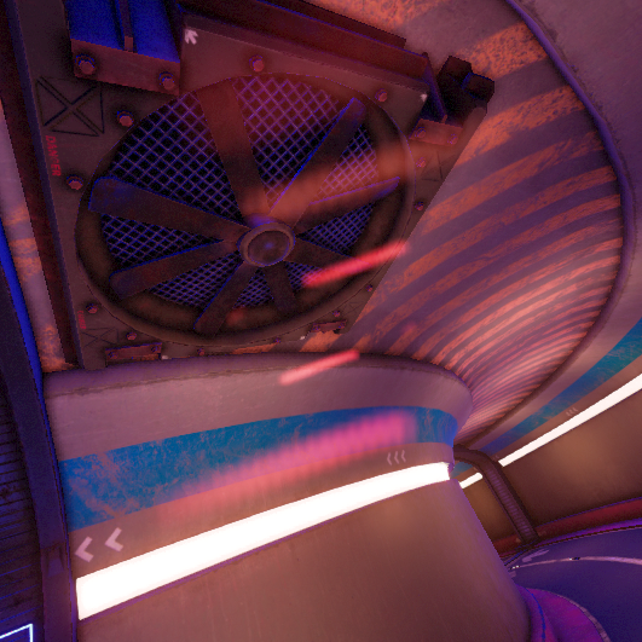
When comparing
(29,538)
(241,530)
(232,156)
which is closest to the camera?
(232,156)

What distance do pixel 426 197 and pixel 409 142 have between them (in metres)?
1.27

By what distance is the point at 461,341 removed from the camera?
1608 cm

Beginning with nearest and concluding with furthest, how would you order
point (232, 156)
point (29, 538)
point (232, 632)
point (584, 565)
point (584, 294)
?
point (232, 156), point (29, 538), point (232, 632), point (584, 294), point (584, 565)

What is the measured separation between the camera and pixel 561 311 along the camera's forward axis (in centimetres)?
1854

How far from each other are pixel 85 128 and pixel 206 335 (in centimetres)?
426

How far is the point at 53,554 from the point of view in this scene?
24.3ft

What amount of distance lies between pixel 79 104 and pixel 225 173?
77.9 inches

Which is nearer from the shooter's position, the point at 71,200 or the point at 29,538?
the point at 71,200

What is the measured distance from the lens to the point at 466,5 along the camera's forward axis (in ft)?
16.2

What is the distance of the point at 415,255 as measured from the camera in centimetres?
989

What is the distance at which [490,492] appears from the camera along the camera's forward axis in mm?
44968

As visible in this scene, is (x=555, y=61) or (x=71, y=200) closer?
(x=71, y=200)

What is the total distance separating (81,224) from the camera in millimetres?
5064

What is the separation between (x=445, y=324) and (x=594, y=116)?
7959 mm

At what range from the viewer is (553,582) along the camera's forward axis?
995 inches

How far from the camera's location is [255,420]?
33.1ft

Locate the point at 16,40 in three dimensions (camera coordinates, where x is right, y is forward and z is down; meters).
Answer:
(-2.42, 3.19, -2.24)

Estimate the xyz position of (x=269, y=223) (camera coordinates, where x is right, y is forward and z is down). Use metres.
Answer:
(-0.76, 5.79, -1.45)

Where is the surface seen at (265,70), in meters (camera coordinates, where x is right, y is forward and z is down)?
(-0.56, 3.99, -2.56)

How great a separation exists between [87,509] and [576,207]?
14168 mm

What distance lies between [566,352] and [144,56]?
28.8m
